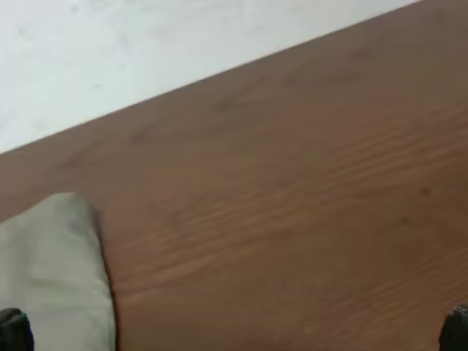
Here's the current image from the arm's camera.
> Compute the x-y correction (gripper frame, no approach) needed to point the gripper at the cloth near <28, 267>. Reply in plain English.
The in-plane displacement from the gripper axis to the cloth near <28, 267> amounts to 6.3 in to the left and 5.5 in down.
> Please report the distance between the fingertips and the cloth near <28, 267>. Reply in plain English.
The distance separating the cloth near <28, 267> from the fingertips is 11.4 in.
